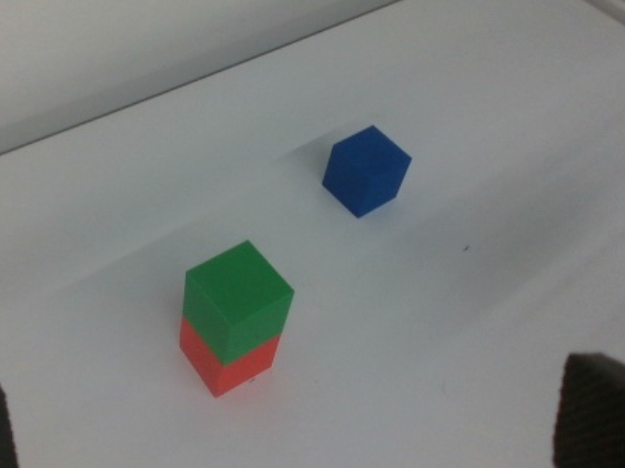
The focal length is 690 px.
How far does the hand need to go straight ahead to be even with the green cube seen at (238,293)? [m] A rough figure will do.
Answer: 0.29 m
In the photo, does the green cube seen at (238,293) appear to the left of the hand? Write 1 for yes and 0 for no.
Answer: 1
